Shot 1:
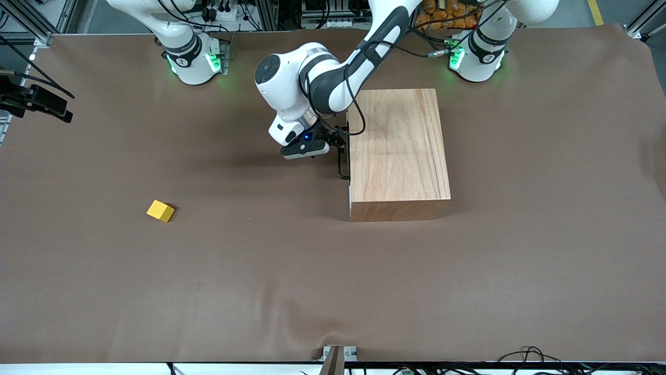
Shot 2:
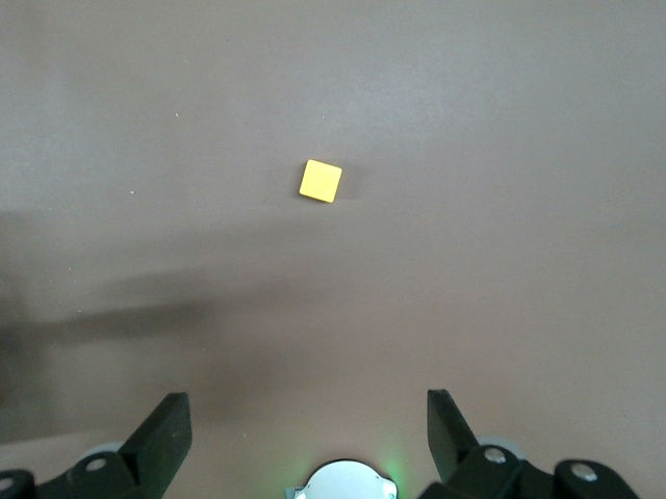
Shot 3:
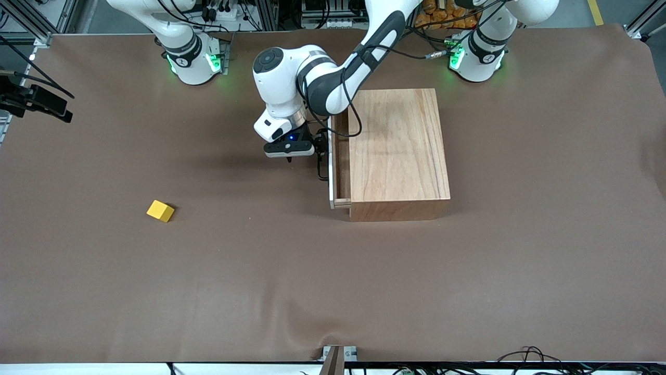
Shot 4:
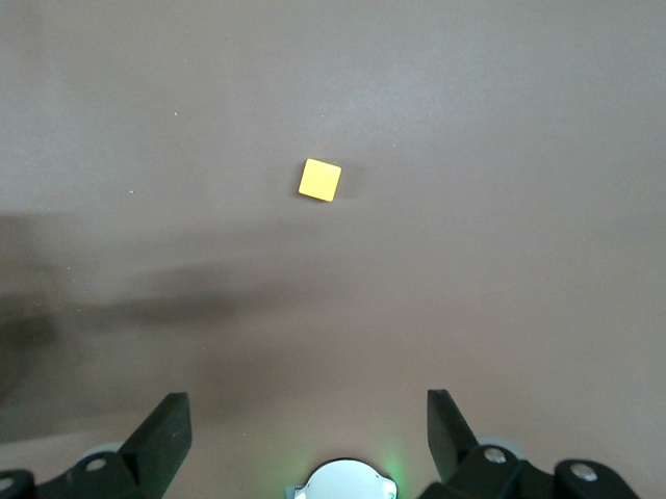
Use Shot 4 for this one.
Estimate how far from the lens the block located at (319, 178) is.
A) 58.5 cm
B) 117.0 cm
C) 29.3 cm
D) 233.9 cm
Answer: A
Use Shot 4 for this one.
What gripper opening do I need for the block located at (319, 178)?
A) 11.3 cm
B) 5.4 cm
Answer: B
